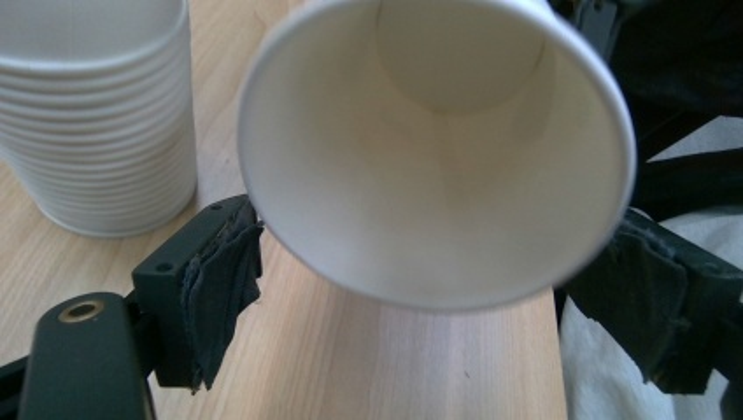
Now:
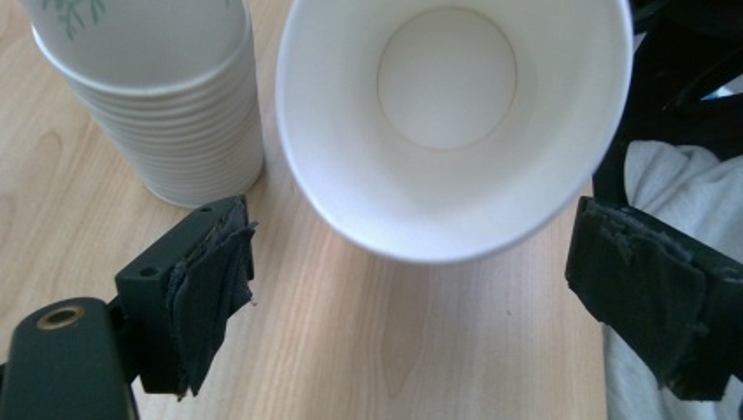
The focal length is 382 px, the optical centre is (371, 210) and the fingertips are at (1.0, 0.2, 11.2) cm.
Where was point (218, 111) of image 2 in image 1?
[147, 101]
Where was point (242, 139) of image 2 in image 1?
[173, 147]
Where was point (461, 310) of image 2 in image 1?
[414, 371]
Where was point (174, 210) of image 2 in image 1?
[70, 238]
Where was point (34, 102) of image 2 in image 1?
out of view
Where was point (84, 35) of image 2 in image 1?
out of view
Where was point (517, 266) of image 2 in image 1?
[475, 321]
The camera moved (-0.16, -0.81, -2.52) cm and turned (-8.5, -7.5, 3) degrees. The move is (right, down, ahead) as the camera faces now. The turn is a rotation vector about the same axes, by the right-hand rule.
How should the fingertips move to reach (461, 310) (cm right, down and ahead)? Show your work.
Match in image 1: (414, 371)
Lens distortion: small
Without the rotation = (414, 371) rotated by (8.5, 7.5, -3) degrees = (469, 307)
Disparity in x = 469 - 461 = 8 px, too small to triangulate
Depth by eye: about 22.4 cm
Right of the camera = (x - centre x) * depth / focal length = (461 - 371) * 22.4 / 382 = 5.3 cm
Down from the camera = (y - centre y) * depth / focal length = (310 - 210) * 22.4 / 382 = 5.9 cm
From the fingertips = (right, down, depth) - fingertips = (5.3, 5.9, 22.4) - (1.0, 0.2, 11.2) = (4.3, 5.7, 11.2) cm
Between the fingers? no
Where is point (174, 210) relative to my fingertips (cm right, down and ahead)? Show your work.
Match in image 1: (70, 238)
Lens distortion: small
Without the rotation = (70, 238) rotated by (8.5, 7.5, -3) degrees = (145, 194)
Disparity in x = 145 - 174 = -29 px
Pixels from centre = 145 - 371 = -226 px
Depth = (focal length * move right - pixels from centre * move ahead) / disparity = (382 * (-0.16) - (-226) * (-2.52)) / (-29) = (-61.12 - 569.52) / (-29) = -630.64 / (-29) = 21.7 cm
Right of the camera = (x - centre x) * depth / focal length = (174 - 371) * 21.7 / 382 = -11.2 cm
Down from the camera = (y - centre y) * depth / focal length = (210 - 210) * 21.7 / 382 = 0.0 cm
From the fingertips = (right, down, depth) - fingertips = (-11.2, 0.0, 21.7) - (1.0, 0.2, 11.2) = (-12.2, -0.2, 10.5) cm
Between the fingers? no
